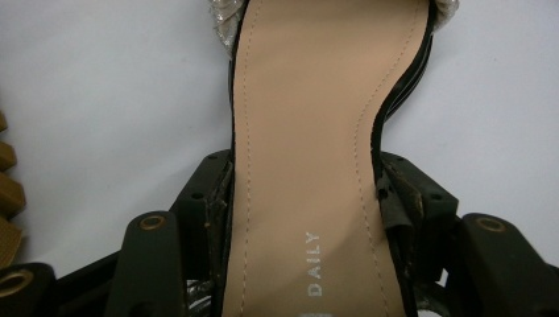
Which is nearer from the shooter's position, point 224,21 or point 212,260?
point 212,260

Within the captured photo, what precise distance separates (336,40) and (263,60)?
29mm

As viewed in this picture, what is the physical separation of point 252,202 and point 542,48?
165 millimetres

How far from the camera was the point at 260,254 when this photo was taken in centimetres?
7.9

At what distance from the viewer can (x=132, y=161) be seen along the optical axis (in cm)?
12.5

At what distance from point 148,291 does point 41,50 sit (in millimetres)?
145

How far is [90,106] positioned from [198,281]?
0.103 m

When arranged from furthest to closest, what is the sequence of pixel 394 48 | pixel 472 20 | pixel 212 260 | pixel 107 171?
pixel 472 20, pixel 107 171, pixel 394 48, pixel 212 260

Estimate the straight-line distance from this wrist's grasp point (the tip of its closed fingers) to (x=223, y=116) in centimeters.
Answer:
4.7

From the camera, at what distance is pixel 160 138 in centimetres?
12.7

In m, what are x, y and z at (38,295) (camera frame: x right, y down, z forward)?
(-0.043, 0.024, 0.050)

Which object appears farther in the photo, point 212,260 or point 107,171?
point 107,171

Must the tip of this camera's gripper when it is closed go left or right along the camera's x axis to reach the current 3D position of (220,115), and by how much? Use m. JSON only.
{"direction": "left", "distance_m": 0.036}

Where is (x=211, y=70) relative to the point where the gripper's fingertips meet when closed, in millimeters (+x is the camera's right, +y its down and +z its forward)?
(-42, -49, 21)

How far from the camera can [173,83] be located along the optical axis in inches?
5.24

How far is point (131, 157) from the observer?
0.125 metres

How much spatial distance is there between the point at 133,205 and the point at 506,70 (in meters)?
0.185

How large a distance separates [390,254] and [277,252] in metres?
0.031

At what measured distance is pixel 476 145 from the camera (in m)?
0.130

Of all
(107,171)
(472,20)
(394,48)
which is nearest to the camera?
(394,48)

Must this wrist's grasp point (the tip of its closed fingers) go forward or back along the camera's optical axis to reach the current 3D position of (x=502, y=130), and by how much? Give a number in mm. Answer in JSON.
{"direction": "forward", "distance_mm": 19}

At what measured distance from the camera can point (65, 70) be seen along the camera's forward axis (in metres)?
0.133

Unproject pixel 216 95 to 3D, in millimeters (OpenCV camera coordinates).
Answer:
(-29, -29, 132)

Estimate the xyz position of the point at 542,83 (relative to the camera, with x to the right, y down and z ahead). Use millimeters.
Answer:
(128, -36, 138)

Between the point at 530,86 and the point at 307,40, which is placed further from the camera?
the point at 530,86

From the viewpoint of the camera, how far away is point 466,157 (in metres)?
0.129

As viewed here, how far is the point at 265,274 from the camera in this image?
0.076 meters
